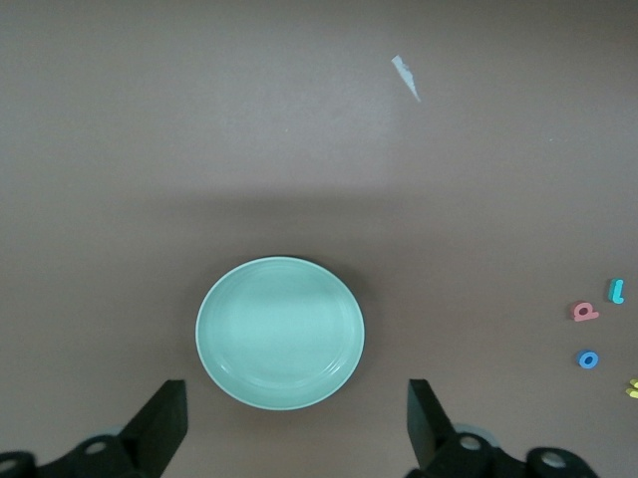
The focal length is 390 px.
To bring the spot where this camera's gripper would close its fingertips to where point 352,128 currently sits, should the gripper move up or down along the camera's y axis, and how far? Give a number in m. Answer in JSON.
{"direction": "up", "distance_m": 0.189}

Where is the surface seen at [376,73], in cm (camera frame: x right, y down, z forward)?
(5.9, -18.4, 41.6)

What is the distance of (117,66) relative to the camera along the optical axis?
40.2cm

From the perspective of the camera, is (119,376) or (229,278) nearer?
(229,278)

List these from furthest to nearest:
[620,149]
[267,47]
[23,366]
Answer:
1. [23,366]
2. [620,149]
3. [267,47]

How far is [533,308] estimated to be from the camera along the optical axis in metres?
0.49

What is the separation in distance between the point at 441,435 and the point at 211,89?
1.320 ft

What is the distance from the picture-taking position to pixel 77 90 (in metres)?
0.41

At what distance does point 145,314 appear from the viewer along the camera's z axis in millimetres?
467

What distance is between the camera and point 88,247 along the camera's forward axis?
445mm

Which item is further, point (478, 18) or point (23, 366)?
point (23, 366)

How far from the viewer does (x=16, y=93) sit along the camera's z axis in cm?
40.4

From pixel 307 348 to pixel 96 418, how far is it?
0.29m

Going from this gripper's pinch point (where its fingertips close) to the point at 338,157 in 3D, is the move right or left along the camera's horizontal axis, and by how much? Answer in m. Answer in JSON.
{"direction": "right", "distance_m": 0.029}

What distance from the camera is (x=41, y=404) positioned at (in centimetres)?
48.9

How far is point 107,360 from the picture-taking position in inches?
18.87

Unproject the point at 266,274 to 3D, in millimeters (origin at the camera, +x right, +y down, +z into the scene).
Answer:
(-65, 37, 455)

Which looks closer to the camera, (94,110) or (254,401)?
(94,110)

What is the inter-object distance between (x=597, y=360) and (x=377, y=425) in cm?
30.6

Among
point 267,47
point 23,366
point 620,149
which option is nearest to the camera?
point 267,47

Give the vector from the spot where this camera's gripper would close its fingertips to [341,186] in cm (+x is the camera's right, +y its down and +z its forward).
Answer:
(3.2, -12.7, 27.8)

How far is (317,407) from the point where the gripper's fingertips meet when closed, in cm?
37.7

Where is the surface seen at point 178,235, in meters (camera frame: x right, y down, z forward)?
(-0.166, -0.009, 0.447)

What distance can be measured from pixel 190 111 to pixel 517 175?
377mm

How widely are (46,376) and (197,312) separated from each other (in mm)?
212

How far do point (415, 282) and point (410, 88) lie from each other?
0.23m

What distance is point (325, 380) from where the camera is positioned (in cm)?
48.0
